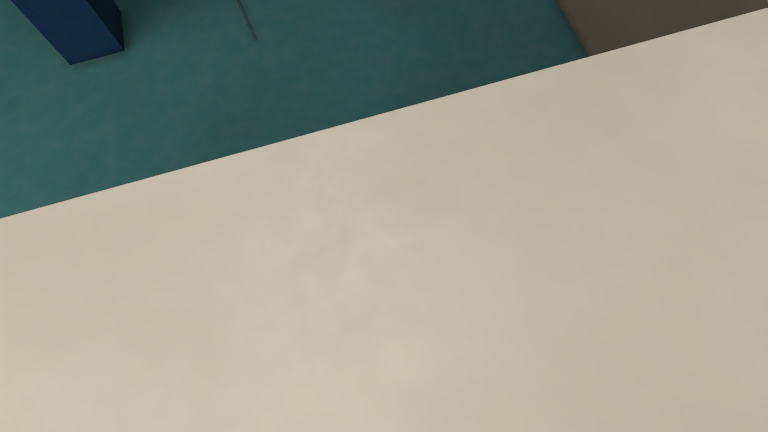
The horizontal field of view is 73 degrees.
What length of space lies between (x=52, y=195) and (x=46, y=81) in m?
0.43

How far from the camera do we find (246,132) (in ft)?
5.08

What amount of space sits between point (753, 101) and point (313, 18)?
1.53 meters

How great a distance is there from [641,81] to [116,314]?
0.41 m

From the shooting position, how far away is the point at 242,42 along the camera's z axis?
1.69 m

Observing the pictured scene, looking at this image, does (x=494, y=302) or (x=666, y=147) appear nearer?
(x=494, y=302)

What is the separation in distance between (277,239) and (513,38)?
146.5 cm

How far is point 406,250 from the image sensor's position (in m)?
0.35

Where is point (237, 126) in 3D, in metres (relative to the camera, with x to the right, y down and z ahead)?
(-0.436, -0.266, 1.560)

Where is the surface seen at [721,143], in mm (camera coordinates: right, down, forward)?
(235, -51, 366)

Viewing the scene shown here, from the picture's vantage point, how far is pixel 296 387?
318 millimetres

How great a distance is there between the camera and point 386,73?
5.256ft

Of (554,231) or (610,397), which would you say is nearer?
(610,397)

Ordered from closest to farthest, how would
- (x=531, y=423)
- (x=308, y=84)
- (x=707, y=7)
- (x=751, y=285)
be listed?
(x=531, y=423), (x=751, y=285), (x=707, y=7), (x=308, y=84)

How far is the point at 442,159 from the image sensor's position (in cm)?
37.5

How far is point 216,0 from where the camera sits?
1.77 meters

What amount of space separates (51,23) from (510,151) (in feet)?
5.49

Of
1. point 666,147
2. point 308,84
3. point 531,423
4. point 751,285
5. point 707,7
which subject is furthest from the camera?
point 308,84

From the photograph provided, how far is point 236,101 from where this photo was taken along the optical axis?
1.60 m

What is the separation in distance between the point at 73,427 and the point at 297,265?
165 mm

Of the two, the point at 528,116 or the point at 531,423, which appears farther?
the point at 528,116

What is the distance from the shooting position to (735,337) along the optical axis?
313 millimetres

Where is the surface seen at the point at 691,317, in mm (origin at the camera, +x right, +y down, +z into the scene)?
(188, 62, 320)
